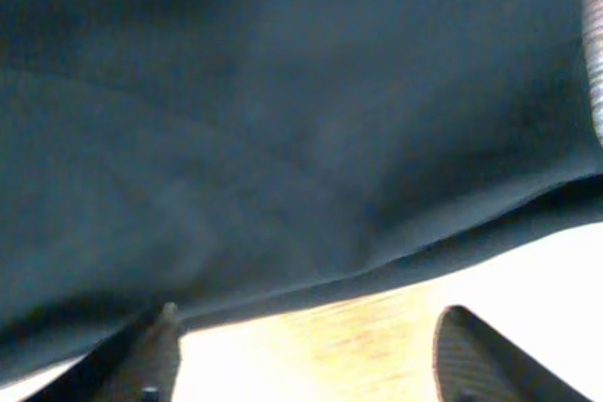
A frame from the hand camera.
Operator: How far does the hand have to reach forward to get level with the black garment at 241,121 in metres? Answer in a sentence.
Robot: Along the gripper's pointing direction, the black garment at 241,121 lies ahead of the fingertips by 0.09m.
Operator: left or right of the jaws: the black garment at 241,121
Answer in a sentence.
Robot: To center on the black garment at 241,121, the arm must translate left.
Operator: wrist camera: gripper needs up or down to point at the black garment at 241,121? Answer in a sentence.
Robot: Per the wrist feed, pointing the jaws at the black garment at 241,121 needs a move up.
